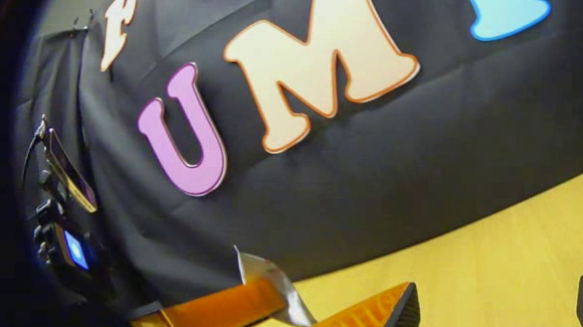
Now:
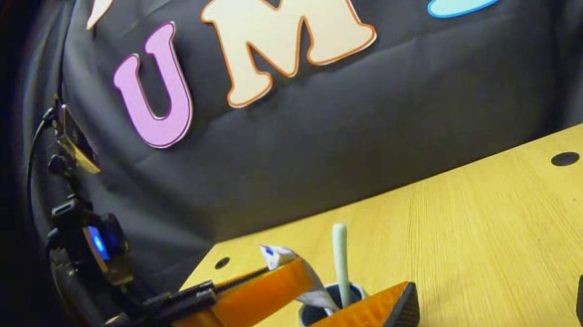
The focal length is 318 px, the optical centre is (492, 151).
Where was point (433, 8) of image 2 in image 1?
[477, 31]
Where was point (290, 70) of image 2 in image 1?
[328, 109]
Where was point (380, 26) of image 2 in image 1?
[422, 55]
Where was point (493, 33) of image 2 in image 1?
[546, 52]
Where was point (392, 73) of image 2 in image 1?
[442, 104]
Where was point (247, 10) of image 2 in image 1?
[273, 46]
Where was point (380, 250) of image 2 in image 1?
[453, 301]
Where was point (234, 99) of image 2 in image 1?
[270, 145]
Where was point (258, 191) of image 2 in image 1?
[306, 237]
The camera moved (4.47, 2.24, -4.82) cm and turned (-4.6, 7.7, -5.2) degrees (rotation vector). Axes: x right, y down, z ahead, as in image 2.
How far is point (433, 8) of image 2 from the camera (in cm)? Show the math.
Match in image 1: (477, 31)
Lens distortion: too large to triangulate
Estimated depth: about 59.4 cm
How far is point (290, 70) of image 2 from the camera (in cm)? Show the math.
Match in image 1: (328, 109)
Lens distortion: too large to triangulate
Estimated depth: about 54.5 cm
